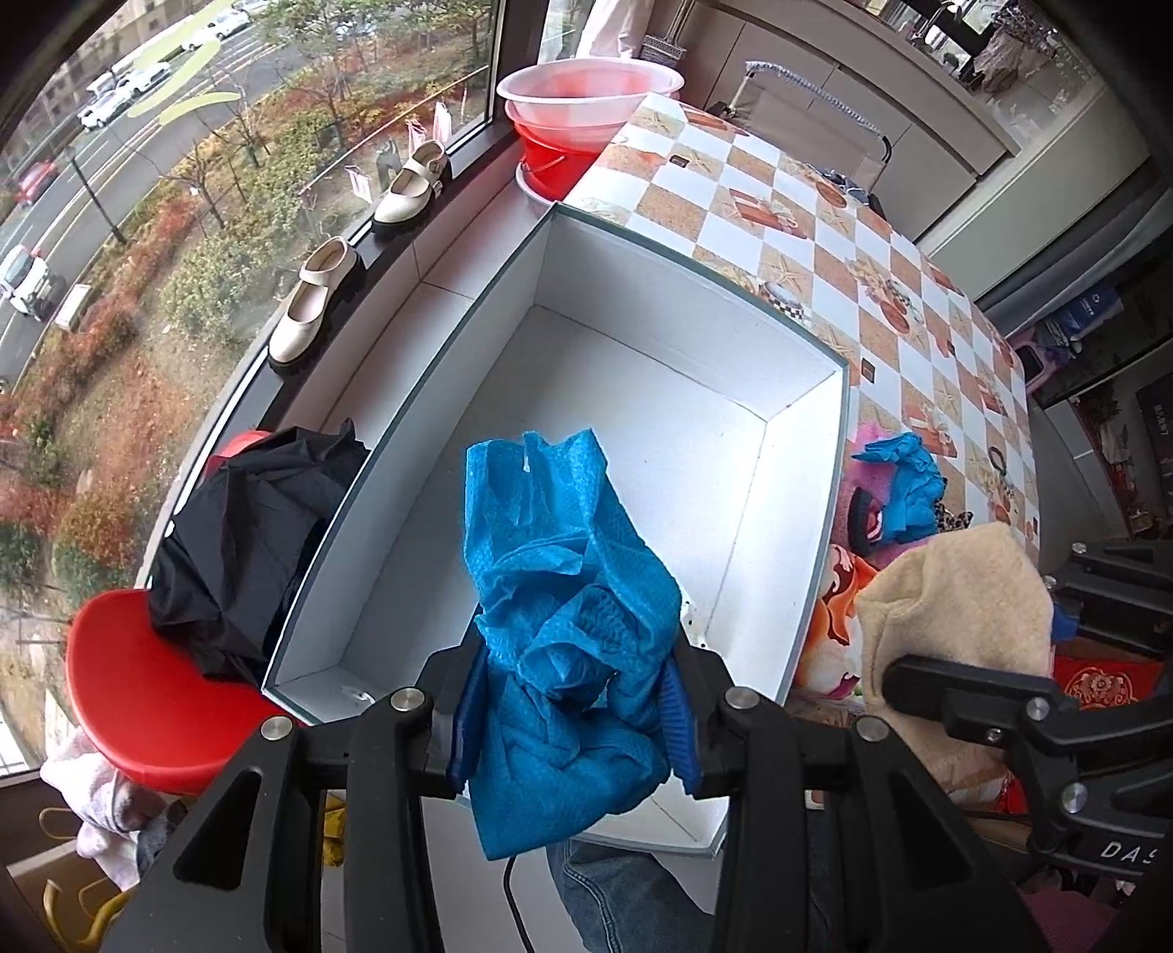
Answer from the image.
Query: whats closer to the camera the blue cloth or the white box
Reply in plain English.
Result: That's the blue cloth.
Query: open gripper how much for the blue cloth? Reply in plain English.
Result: Somewhere near 4.2 centimetres.
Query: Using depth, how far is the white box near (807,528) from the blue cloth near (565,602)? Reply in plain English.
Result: approx 17.4 centimetres
